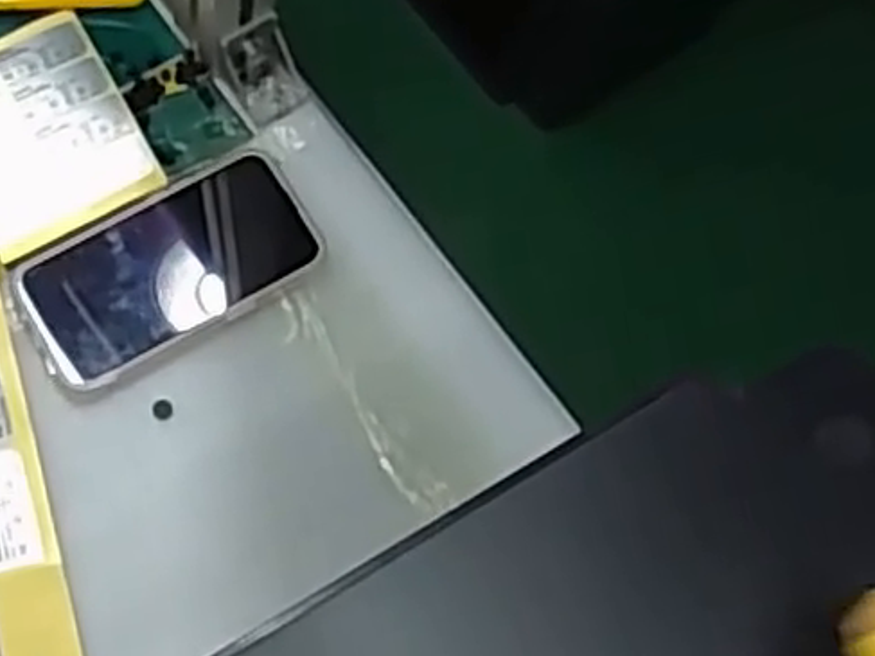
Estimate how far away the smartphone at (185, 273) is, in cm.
64.0
